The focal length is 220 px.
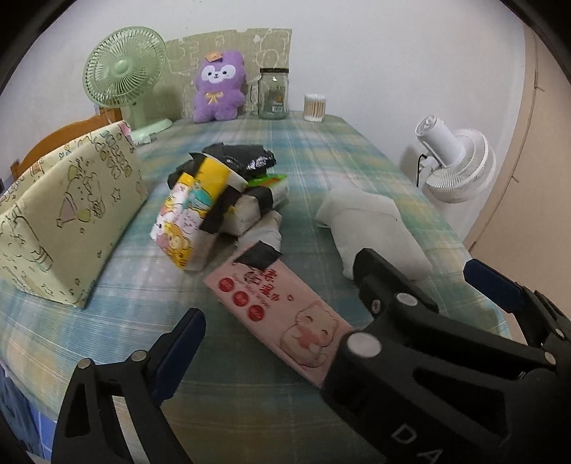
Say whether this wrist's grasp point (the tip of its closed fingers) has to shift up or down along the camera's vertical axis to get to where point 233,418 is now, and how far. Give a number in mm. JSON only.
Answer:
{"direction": "down", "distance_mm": 49}

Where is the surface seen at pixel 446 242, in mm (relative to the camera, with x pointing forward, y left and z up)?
(184, -165, 8)

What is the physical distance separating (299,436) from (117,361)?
4.51 inches

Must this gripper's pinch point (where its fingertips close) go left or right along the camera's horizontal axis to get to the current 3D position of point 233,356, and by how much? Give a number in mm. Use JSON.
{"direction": "left", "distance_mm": 30}

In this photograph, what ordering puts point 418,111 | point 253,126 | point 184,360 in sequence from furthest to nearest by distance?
point 418,111
point 253,126
point 184,360

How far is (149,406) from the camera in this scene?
4.1 centimetres

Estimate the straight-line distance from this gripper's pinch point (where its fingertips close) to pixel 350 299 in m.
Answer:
0.04

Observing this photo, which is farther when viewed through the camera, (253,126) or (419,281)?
(253,126)

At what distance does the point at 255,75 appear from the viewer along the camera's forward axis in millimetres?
473

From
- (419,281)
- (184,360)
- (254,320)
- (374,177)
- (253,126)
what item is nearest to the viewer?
(184,360)

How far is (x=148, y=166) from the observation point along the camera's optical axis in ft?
0.92

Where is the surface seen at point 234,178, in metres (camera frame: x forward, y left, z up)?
(0.128, 0.033, 0.044)

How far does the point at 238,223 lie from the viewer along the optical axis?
15.3cm

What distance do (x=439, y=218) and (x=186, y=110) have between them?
69.6 cm

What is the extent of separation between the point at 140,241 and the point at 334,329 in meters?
0.17

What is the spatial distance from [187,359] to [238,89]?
599mm

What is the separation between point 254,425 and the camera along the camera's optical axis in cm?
8.2

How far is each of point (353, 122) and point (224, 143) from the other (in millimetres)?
464

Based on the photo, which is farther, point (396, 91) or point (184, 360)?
point (396, 91)

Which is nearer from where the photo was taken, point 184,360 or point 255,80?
point 184,360

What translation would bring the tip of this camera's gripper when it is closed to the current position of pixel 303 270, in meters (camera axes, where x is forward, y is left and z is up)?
(0.023, -0.012, 0.020)

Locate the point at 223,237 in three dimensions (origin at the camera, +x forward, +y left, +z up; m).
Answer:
(0.171, 0.051, 0.010)

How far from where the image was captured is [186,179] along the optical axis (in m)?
0.14

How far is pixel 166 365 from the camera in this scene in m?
0.06

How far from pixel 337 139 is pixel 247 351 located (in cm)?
39.8

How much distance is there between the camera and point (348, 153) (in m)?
0.33

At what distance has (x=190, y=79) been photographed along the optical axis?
0.45 meters
